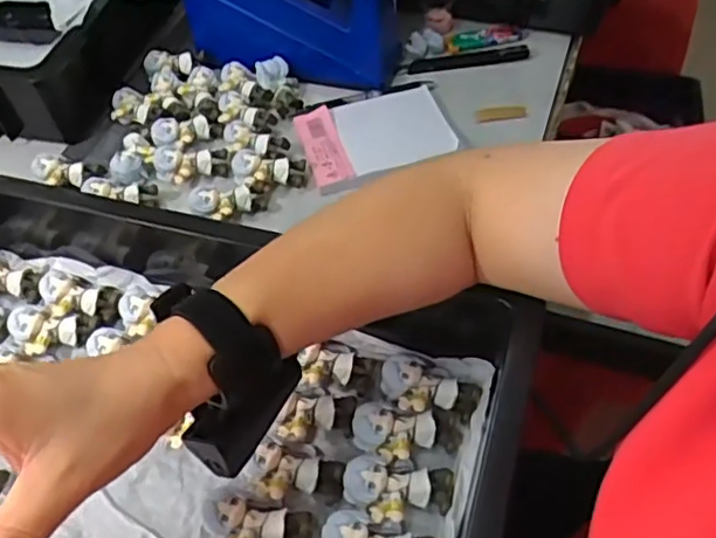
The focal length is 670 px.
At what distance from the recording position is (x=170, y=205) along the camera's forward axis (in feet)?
1.769

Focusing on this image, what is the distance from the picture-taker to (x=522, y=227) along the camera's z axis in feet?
1.101

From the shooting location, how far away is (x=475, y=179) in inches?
13.54

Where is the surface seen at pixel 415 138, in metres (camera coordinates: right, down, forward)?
(0.046, -0.105, 0.539)

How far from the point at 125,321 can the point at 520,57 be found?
37.6 centimetres

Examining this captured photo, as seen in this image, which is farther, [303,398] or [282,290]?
[303,398]

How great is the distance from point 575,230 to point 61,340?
34.8 centimetres

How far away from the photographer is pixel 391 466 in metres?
0.397

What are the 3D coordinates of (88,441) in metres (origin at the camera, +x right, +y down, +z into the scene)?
(-0.104, 0.067, 0.259)

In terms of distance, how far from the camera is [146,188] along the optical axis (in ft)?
1.744

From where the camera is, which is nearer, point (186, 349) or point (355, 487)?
point (186, 349)

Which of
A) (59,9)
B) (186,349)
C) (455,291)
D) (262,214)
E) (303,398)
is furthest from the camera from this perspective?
(59,9)

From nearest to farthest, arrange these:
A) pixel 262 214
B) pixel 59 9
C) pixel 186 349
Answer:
pixel 186 349 → pixel 262 214 → pixel 59 9

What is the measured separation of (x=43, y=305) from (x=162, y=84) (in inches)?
8.76

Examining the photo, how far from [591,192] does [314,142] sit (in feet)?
0.975

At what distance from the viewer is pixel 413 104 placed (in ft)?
1.815

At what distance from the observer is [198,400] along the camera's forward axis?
303 millimetres

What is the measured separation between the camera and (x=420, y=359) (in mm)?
431

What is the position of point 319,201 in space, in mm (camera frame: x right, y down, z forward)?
(-30, -53, 532)

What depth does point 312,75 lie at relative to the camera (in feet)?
1.880

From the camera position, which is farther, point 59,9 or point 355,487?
point 59,9

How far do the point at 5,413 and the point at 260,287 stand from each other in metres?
0.119

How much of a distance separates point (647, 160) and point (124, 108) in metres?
0.441
